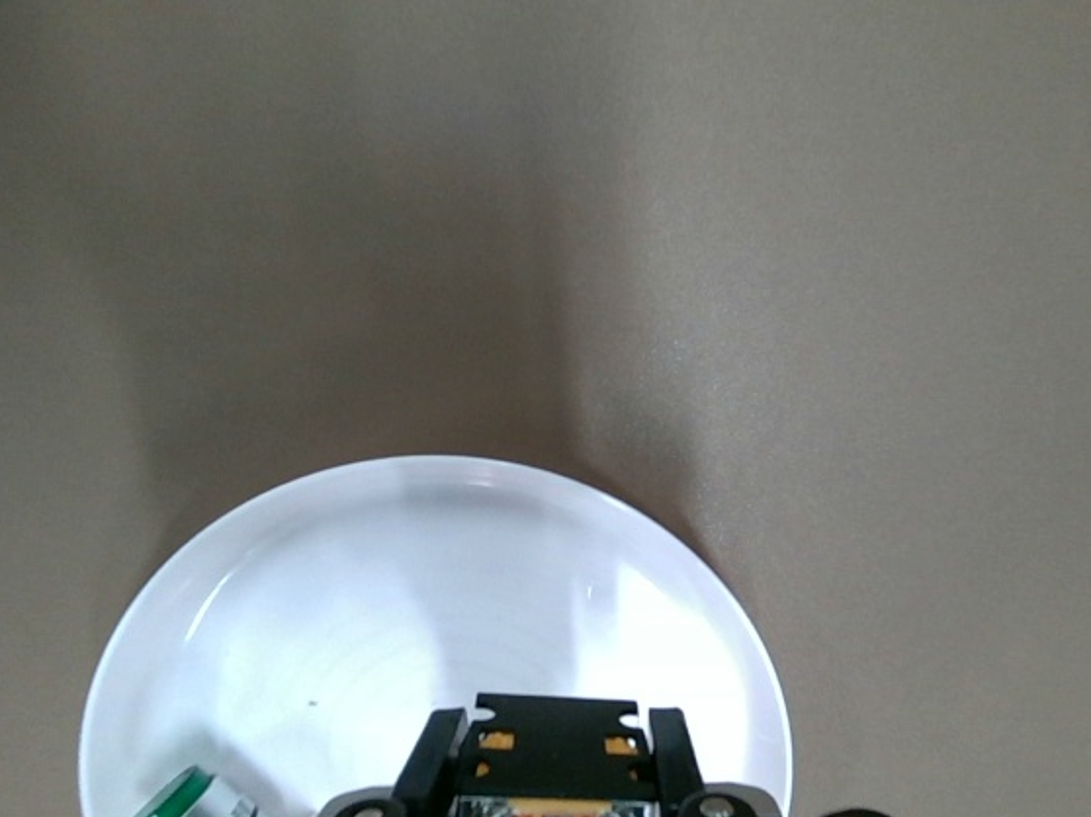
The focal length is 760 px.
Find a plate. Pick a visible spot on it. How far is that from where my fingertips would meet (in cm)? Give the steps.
Where the fingertips would meet: pixel (557, 747), depth ≈ 16.4 cm
Plate: pixel (378, 591), depth ≈ 19.9 cm
Forward = object depth - fingertip depth = 19.9 - 16.4 = 3.5 cm
Right of the fingertips ≈ -4.9 cm
Down from the fingertips ≈ -2.8 cm
Straight-line distance = √(forward² + right² + down²) = √(3.5² + (-4.9)² + (-2.8)²) = 6.6 cm
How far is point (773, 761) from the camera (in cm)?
20.7
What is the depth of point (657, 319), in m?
0.192
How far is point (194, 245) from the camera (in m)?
0.181
